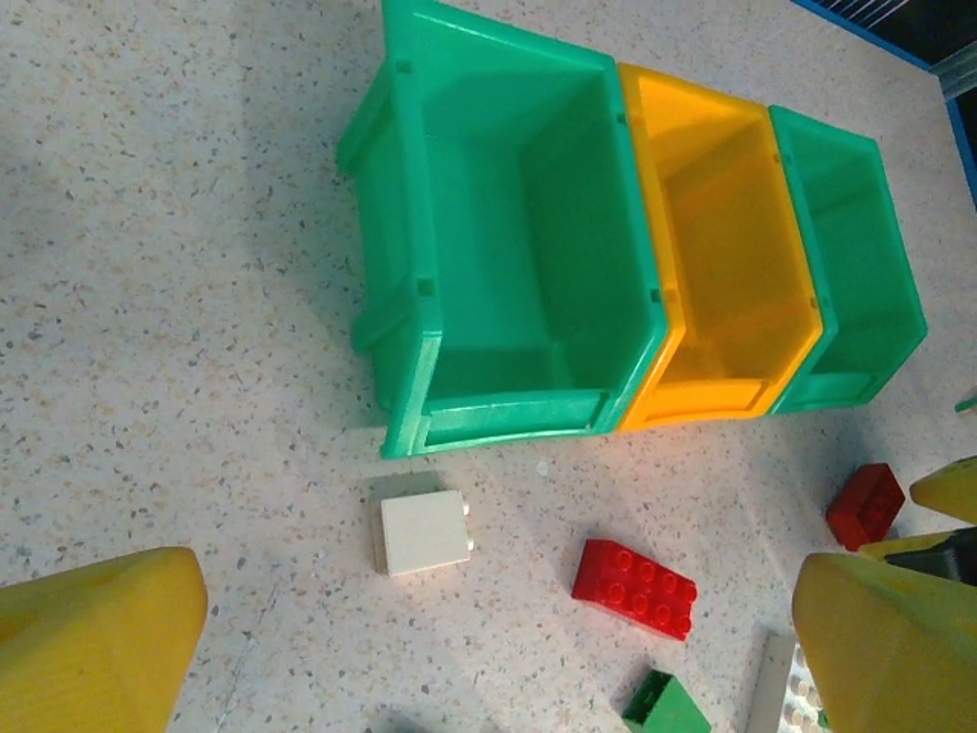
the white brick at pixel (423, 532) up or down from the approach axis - Down.
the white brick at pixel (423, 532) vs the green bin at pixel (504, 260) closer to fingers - The white brick.
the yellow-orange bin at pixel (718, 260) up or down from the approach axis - Down.
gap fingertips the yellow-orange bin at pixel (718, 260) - 33 centimetres.
